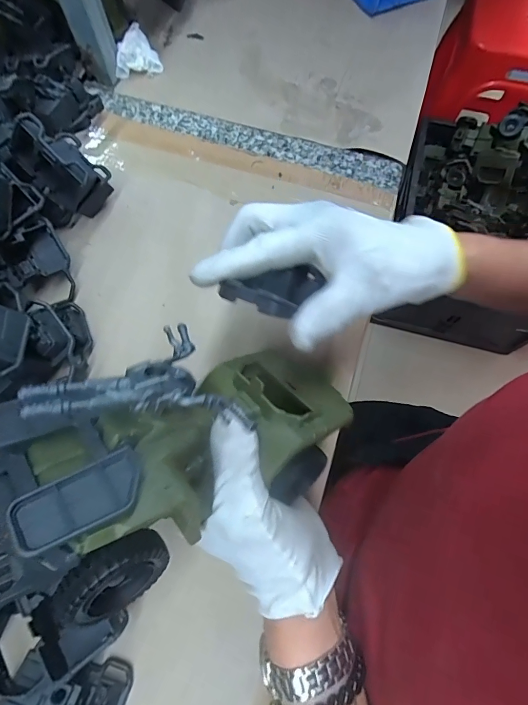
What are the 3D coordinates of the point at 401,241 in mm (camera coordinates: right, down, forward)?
(83, -67, 230)

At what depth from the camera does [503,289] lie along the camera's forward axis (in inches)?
11.56

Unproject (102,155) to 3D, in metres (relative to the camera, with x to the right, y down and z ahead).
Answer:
(-0.172, -0.211, 0.408)

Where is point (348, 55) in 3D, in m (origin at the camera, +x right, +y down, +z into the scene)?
(0.115, -0.404, 0.520)

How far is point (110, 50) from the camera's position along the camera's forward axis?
0.44 m

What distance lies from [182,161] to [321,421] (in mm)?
327

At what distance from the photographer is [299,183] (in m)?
0.40

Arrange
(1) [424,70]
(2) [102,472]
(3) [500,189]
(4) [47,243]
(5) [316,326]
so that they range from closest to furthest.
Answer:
(2) [102,472] → (5) [316,326] → (4) [47,243] → (1) [424,70] → (3) [500,189]

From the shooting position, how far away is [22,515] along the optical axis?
0.13 m

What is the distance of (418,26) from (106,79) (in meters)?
0.43

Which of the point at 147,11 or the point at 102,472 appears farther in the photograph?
the point at 147,11

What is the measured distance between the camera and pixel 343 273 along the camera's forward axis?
0.22 m

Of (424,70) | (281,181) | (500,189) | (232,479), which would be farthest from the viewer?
(500,189)

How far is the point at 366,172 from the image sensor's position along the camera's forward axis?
412 millimetres

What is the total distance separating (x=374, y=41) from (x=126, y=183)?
417 mm

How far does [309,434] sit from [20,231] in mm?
294

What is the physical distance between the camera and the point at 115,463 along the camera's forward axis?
15.1cm

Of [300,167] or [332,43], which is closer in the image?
[300,167]

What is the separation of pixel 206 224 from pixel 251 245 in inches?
7.05

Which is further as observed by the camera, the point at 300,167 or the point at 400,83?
the point at 400,83

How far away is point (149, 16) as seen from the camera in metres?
0.50

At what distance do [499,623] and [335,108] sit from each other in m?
0.50

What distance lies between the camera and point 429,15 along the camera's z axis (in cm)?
52.6
